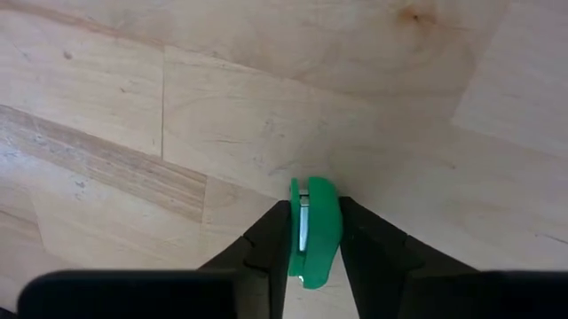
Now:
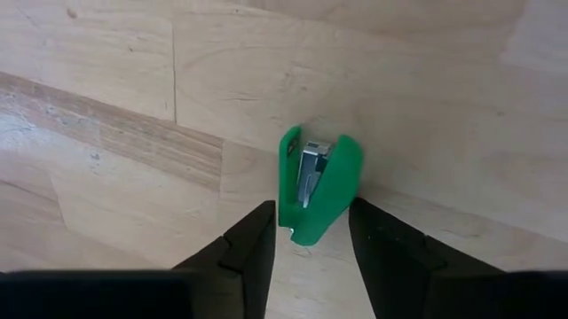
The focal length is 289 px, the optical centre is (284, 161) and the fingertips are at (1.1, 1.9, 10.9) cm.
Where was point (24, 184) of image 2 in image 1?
[4, 207]
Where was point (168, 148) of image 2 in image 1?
[153, 180]
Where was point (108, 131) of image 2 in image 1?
[95, 161]
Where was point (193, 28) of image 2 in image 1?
[183, 77]
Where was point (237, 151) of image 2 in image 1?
[219, 187]
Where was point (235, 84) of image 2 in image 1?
[220, 128]
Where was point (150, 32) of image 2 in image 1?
[142, 77]
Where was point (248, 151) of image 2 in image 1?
[230, 188]
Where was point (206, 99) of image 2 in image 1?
[192, 139]
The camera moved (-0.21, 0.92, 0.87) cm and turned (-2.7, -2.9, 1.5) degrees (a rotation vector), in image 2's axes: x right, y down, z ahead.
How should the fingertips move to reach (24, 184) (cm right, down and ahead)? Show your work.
In image 1: (4, 207)
Lens distortion: small
Without the rotation = (4, 207) rotated by (2.7, 2.9, -1.5) degrees = (34, 198)
Parallax in y = 198 - 184 = 14 px
Pixels from centre = 198 - 161 = 37 px
Depth = (focal length * move down - pixels from centre * move ahead) / parallax = (289 * 0.92 - 37 * 0.87) / 14 = (265.88 - 32.19) / 14 = 233.69 / 14 = 16.7 cm
Right of the camera: about -15.2 cm
Down from the camera: about 1.4 cm
From the fingertips = (right, down, depth) - fingertips = (-15.2, 1.4, 16.7) - (1.1, 1.9, 10.9) = (-16.3, -0.5, 5.8) cm
Between the fingers? no
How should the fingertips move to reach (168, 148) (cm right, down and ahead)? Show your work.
In image 1: (153, 180)
Lens distortion: small
Without the rotation = (153, 180) rotated by (2.7, 2.9, -1.5) degrees = (171, 169)
Parallax in y = 169 - 148 = 21 px
Pixels from centre = 169 - 161 = 8 px
Depth = (focal length * move down - pixels from centre * move ahead) / parallax = (289 * 0.92 - 8 * 0.87) / 21 = (265.88 - 6.96) / 21 = 258.92 / 21 = 12.3 cm
Right of the camera = (x - centre x) * depth / focal length = (168 - 284) * 12.3 / 289 = -4.9 cm
Down from the camera = (y - centre y) * depth / focal length = (148 - 161) * 12.3 / 289 = -0.6 cm
From the fingertips = (right, down, depth) - fingertips = (-4.9, -0.6, 12.3) - (1.1, 1.9, 10.9) = (-6.0, -2.5, 1.4) cm
Between the fingers? no
